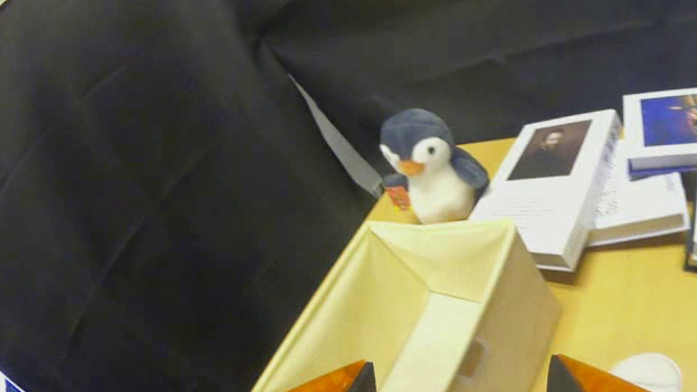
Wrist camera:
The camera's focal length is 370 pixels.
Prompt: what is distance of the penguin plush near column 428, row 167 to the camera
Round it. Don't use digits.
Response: Fifty-one centimetres.

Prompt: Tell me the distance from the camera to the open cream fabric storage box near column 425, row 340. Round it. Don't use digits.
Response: Forty-three centimetres.

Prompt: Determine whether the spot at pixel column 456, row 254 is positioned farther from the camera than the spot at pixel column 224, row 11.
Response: No.

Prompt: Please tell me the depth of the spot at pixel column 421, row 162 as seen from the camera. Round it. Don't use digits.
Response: Fifty centimetres.

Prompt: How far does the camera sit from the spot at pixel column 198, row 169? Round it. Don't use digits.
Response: Ninety-seven centimetres.

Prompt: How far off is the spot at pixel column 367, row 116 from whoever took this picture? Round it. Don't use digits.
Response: One hundred eight centimetres.

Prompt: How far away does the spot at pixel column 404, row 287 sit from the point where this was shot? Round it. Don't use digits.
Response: Forty-five centimetres.

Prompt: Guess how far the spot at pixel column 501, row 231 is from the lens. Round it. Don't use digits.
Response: Thirty centimetres.

